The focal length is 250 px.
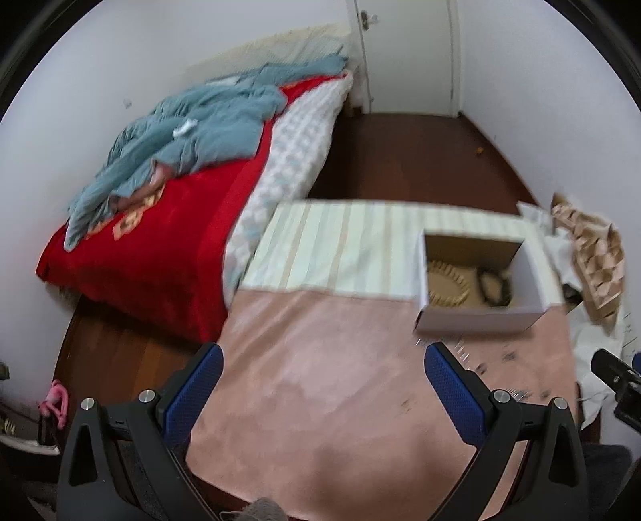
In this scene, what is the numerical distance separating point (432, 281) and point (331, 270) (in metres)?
0.16

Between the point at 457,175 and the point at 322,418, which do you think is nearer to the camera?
the point at 322,418

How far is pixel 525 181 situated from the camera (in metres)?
0.98

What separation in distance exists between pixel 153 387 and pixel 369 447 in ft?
3.11

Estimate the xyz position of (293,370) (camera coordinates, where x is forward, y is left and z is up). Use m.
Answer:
(0.304, 0.038, -0.130)

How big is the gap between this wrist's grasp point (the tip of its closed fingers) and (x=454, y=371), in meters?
0.07

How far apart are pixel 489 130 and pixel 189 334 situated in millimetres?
2123

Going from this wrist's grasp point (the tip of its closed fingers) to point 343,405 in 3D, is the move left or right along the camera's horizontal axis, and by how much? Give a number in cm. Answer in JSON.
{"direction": "right", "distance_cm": 2.6}

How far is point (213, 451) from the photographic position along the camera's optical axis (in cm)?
24.1

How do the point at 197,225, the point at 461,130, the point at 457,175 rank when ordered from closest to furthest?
1. the point at 197,225
2. the point at 457,175
3. the point at 461,130

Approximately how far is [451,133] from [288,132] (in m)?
1.59

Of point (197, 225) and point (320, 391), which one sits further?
point (197, 225)

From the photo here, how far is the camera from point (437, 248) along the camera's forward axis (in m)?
0.34

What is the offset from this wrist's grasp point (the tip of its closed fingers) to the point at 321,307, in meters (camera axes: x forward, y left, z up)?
(0.223, 0.001, -0.016)

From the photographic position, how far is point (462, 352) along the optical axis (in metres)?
0.28

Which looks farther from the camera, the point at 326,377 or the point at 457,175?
the point at 457,175

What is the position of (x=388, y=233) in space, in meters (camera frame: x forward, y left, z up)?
(0.417, -0.115, 0.068)

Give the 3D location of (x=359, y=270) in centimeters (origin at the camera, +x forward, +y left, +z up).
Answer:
(38.1, -5.8, 0.2)

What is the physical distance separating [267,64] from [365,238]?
84.31 inches

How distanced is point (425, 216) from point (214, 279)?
0.40 m

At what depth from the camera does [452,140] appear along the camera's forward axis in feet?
4.88

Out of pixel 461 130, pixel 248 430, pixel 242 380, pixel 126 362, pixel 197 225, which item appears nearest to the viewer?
pixel 248 430

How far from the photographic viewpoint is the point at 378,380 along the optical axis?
11.03 inches

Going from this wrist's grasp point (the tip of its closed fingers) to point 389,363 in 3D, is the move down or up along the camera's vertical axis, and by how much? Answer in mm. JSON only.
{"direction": "down", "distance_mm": 82}

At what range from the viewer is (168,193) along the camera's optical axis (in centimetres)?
55.2

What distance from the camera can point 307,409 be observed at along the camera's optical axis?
0.889 ft

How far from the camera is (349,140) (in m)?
1.62
